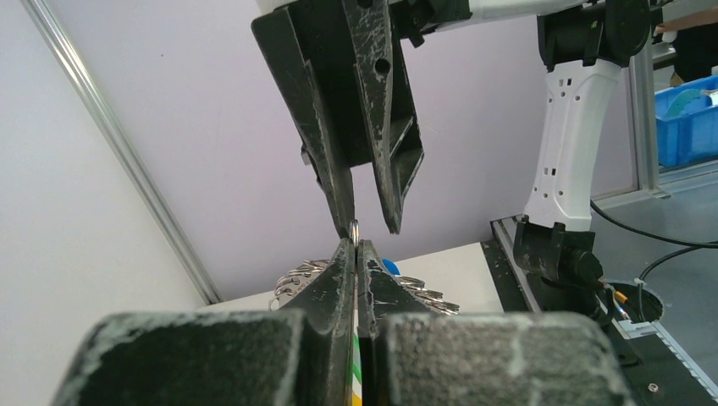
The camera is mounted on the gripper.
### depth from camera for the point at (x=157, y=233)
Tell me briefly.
It's roughly 86.1 cm from the lens.

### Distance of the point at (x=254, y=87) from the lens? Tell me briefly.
Roughly 74.8 cm from the viewpoint.

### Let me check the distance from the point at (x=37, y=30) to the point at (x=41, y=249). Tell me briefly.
Estimated: 44.0 cm.

